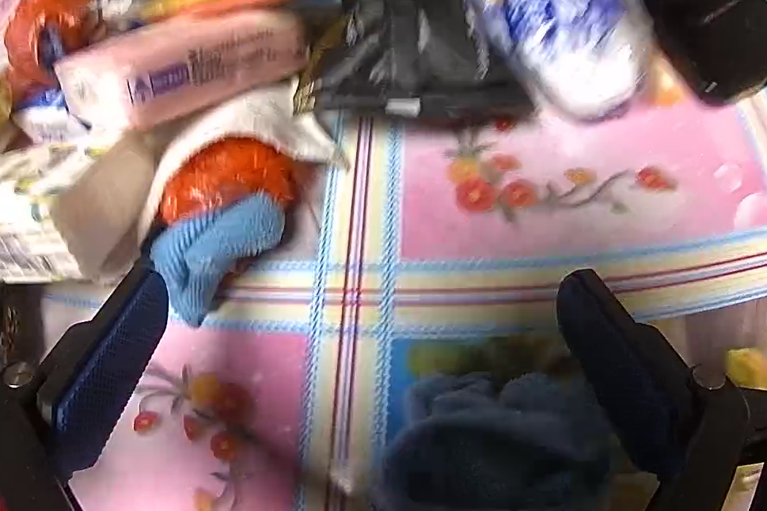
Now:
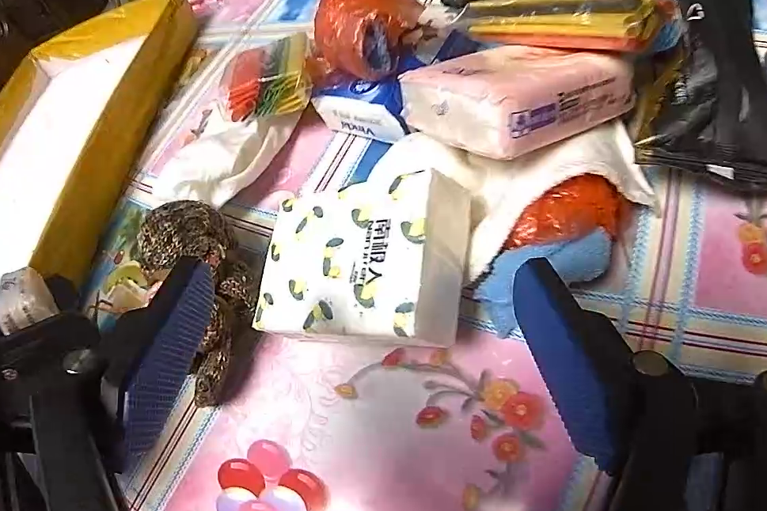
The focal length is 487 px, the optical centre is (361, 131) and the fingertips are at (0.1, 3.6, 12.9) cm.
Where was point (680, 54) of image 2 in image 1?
out of view
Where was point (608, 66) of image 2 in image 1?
[263, 20]
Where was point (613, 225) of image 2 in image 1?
[285, 188]
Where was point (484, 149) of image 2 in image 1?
[118, 125]
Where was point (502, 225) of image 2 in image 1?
[151, 206]
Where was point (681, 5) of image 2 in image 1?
out of view
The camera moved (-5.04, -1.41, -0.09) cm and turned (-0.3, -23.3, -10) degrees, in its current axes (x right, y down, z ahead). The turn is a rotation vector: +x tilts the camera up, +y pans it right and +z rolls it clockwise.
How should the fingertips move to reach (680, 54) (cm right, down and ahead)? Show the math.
Same point in image 1: out of view, so can't triangulate
Depth ≈ 15.9 cm
Right of the camera ≈ 12.5 cm
Down from the camera ≈ -3.0 cm
Offset = (right, down, depth) − fingertips = (12.5, -3.0, 15.9) − (0.1, 3.6, 12.9) = (12.4, -6.6, 3.0) cm
Between the fingers? no
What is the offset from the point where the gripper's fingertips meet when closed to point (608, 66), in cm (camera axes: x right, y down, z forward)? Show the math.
Same point in image 1: (263, 20)
Lens distortion: too large to triangulate
Depth ≈ 15.7 cm
Right of the camera ≈ 8.8 cm
Down from the camera ≈ -2.4 cm
Offset = (right, down, depth) − fingertips = (8.8, -2.4, 15.7) − (0.1, 3.6, 12.9) = (8.7, -6.0, 2.8) cm
Between the fingers? no
